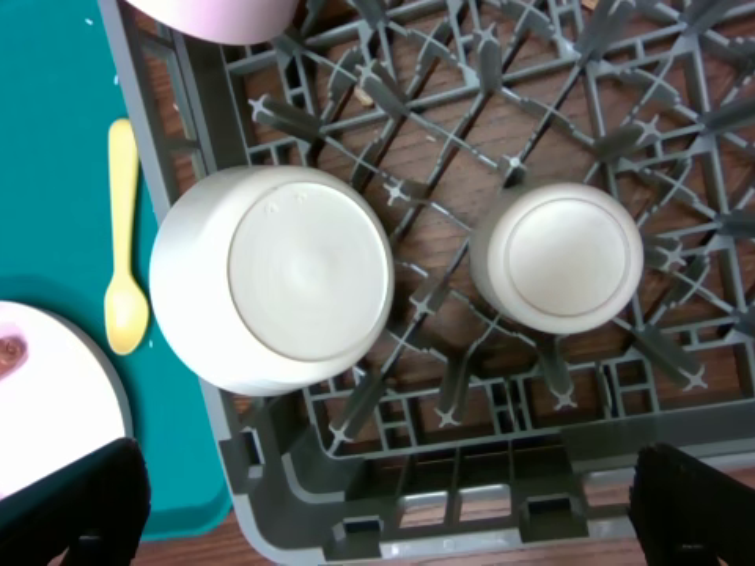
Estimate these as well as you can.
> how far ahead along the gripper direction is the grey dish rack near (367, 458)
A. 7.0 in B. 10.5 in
A
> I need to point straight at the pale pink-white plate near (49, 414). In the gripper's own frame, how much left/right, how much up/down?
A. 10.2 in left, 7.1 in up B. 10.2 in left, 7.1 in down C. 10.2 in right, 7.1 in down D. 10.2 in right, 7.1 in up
B
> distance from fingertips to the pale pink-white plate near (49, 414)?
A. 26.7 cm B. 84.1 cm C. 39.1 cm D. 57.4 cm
C
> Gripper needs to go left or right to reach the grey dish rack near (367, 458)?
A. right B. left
B
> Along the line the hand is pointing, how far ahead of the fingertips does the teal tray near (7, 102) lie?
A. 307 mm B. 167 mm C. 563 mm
A
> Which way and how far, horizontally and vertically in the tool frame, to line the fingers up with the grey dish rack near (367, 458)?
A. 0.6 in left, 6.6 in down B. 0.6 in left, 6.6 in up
A
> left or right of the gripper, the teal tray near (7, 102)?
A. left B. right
A
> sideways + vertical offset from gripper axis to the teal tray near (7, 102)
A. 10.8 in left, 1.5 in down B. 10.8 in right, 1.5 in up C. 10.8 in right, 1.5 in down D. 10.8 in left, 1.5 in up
D
